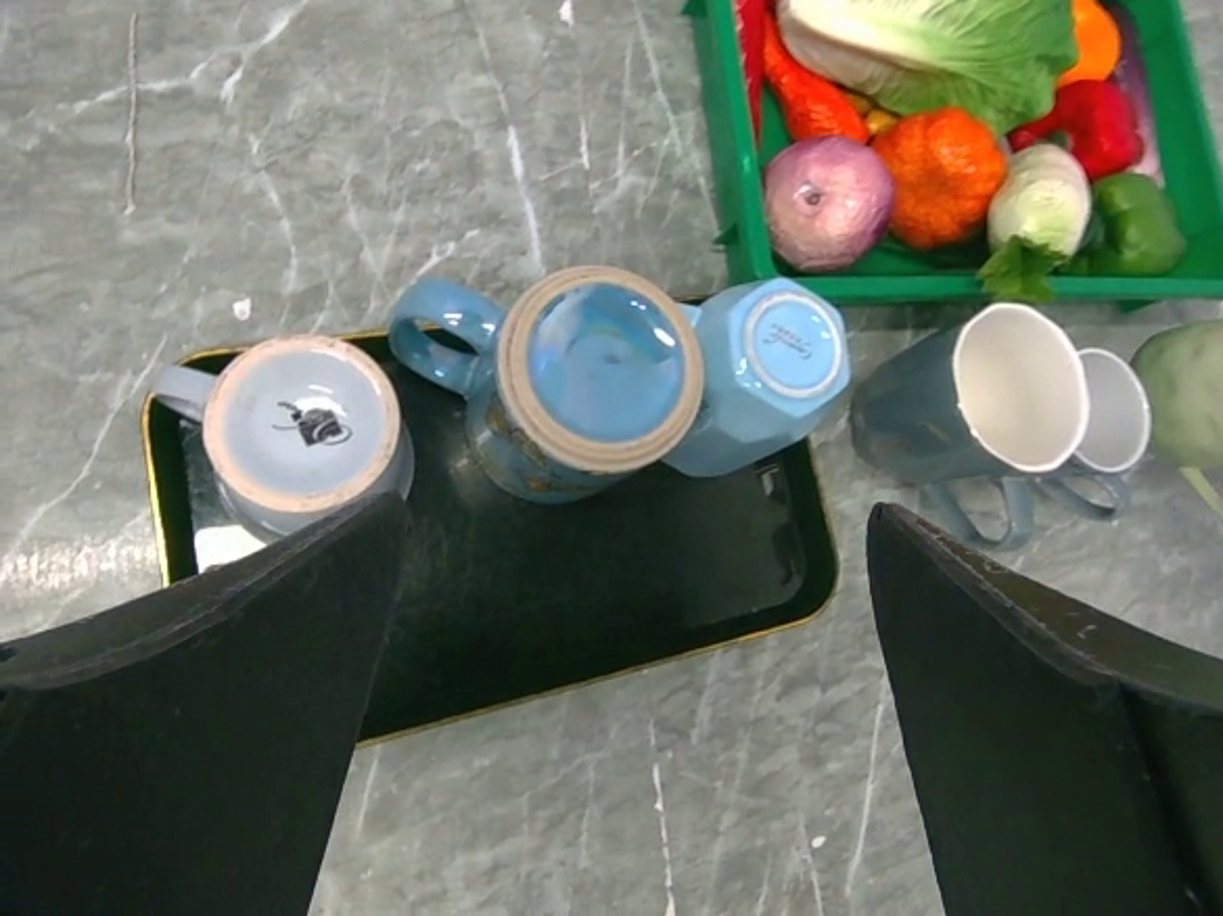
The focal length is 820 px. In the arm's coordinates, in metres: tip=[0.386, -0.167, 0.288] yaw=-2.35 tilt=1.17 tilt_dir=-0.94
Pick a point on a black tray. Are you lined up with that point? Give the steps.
Black tray: at (527, 601)
Where the gripper would land if lowered vertically: (459, 590)
Error right in the image ≈ 0.033 m
Error up in the image ≈ -0.004 m
Image right, in the arm's axes = (cos(yaw), sin(yaw)) = (cos(-2.35), sin(-2.35)) = (-0.703, -0.711)
Image up, in the arm's axes = (-sin(yaw), cos(yaw)) = (0.711, -0.703)
Move = error right × image right + error up × image up = 0.033 × (-0.703, -0.711) + (-0.004) × (0.711, -0.703) = (-0.026, -0.021) m
Goal = tip + move = (0.386, -0.167) + (-0.026, -0.021) = (0.360, -0.188) m
Length of the move = √((-0.026)² + (-0.021)²) = 0.033 m
Lined up (within 0.02 m)? 0.033 ≥ 0.02, so no
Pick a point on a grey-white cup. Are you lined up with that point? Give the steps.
Grey-white cup: at (300, 419)
Where the gripper would land if lowered vertically: (459, 590)
Error right in the image ≈ -0.072 m
Error up in the image ≈ 0.055 m
Image right, in the arm's axes = (cos(yaw), sin(yaw)) = (cos(-2.35), sin(-2.35)) = (-0.703, -0.711)
Image up, in the arm's axes = (-sin(yaw), cos(yaw)) = (0.711, -0.703)
Move = error right × image right + error up × image up = -0.072 × (-0.703, -0.711) + 0.055 × (0.711, -0.703) = (0.090, 0.013) m
Goal = tip + move = (0.386, -0.167) + (0.090, 0.013) = (0.476, -0.154) m
Length of the move = √(0.090² + 0.013²) = 0.091 m
Lined up (within 0.02 m)? 0.091 ≥ 0.02, so no
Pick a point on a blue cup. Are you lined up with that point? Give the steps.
Blue cup: at (983, 398)
Where the gripper would land if lowered vertically: (459, 590)
Error right in the image ≈ 0.237 m
Error up in the image ≈ 0.096 m
Image right, in the arm's axes = (cos(yaw), sin(yaw)) = (cos(-2.35), sin(-2.35)) = (-0.703, -0.711)
Image up, in the arm's axes = (-sin(yaw), cos(yaw)) = (0.711, -0.703)
Move = error right × image right + error up × image up = 0.237 × (-0.703, -0.711) + 0.096 × (0.711, -0.703) = (-0.098, -0.236) m
Goal = tip + move = (0.386, -0.167) + (-0.098, -0.236) = (0.288, -0.403) m
Length of the move = √((-0.098)² + (-0.236)²) = 0.256 m
Lined up (within 0.02 m)? 0.256 ≥ 0.02, so no
